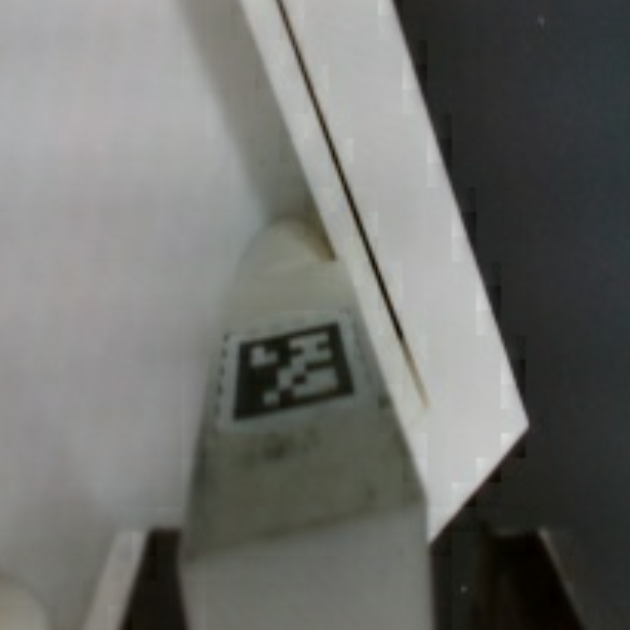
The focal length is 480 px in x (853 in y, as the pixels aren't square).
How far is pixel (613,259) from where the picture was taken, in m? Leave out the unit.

0.158

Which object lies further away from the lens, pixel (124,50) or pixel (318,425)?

pixel (124,50)

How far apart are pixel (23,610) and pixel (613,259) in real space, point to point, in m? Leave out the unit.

0.201

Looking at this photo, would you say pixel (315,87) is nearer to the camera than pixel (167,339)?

Yep.

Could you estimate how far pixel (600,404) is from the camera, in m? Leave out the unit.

0.167

